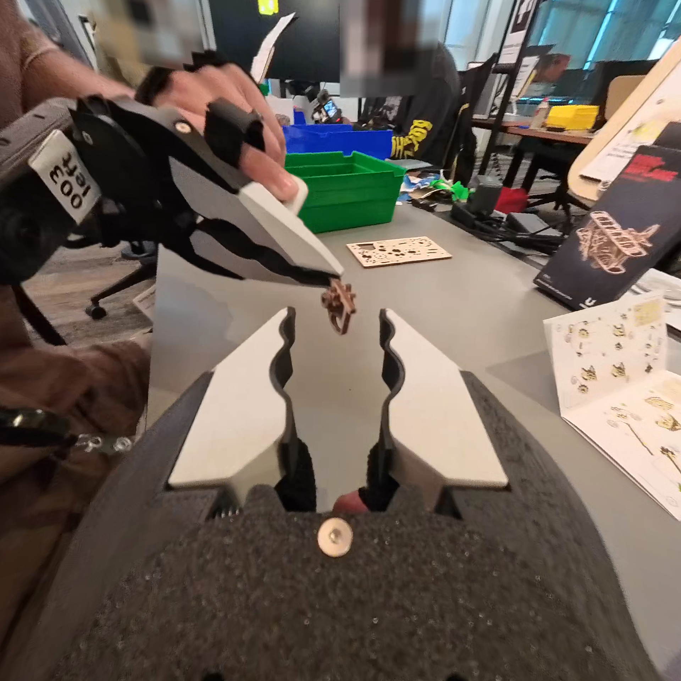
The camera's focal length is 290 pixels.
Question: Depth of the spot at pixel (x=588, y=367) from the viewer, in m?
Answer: 0.27 metres

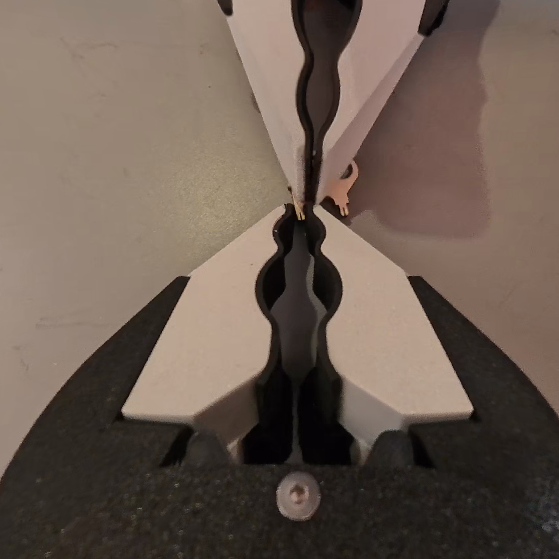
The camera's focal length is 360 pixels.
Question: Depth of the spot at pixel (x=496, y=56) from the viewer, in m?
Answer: 0.16 metres

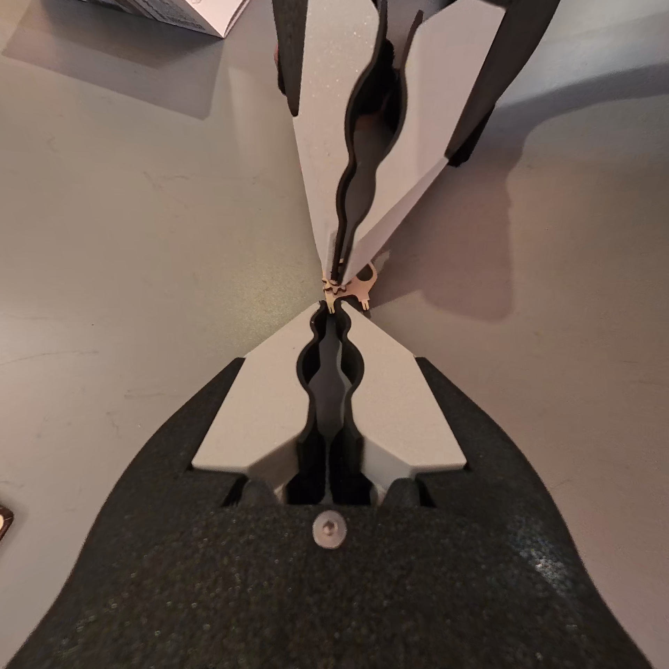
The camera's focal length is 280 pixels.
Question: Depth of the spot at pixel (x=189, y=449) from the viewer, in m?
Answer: 0.07 metres

